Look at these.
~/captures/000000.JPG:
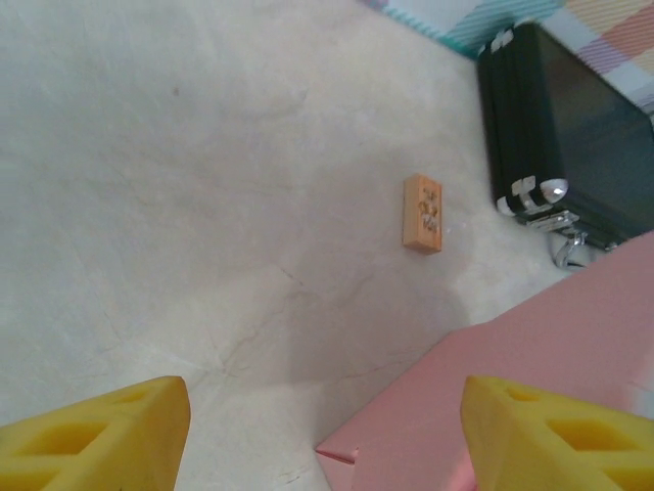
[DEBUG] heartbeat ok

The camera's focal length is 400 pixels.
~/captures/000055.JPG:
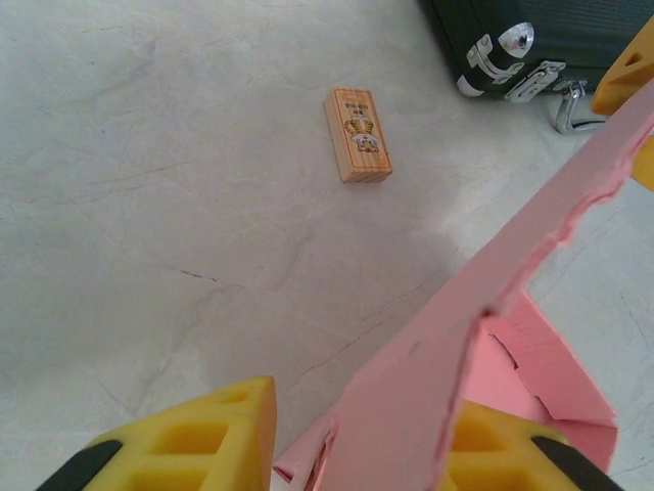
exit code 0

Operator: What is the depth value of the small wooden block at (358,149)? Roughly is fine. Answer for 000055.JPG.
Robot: About 0.24 meters from the camera.
